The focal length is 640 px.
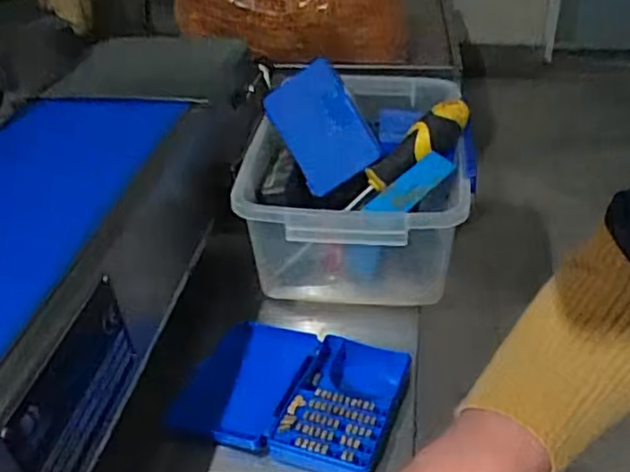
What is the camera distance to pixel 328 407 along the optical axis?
422mm

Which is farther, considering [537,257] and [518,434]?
[537,257]

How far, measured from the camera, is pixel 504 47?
217.9 cm

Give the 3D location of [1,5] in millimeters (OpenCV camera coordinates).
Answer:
(-651, -480, 1438)

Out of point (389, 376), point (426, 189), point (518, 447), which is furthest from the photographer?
point (426, 189)

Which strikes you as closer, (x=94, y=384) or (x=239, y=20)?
(x=94, y=384)

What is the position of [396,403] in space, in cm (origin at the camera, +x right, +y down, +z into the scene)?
(5.7, 11.7, 43.7)

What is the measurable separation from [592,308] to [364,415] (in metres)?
0.166

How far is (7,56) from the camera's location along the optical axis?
1516 millimetres

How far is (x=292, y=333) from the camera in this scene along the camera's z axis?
489 millimetres

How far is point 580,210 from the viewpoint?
180.7 cm

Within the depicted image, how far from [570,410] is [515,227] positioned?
158.7cm

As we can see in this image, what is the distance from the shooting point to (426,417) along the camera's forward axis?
1322 millimetres

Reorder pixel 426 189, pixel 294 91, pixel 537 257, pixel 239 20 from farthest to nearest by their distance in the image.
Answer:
pixel 537 257, pixel 239 20, pixel 294 91, pixel 426 189

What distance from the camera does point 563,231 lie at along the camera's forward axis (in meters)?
1.834

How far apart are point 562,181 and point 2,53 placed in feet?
4.749

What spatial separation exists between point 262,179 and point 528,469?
0.333m

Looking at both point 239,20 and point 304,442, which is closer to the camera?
point 304,442

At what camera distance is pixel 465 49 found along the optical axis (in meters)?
2.002

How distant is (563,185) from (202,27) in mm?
1090

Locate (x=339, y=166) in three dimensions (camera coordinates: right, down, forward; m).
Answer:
(0.023, -0.062, 0.576)

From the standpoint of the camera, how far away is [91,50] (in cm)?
156.0

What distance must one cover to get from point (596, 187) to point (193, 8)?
3.976ft
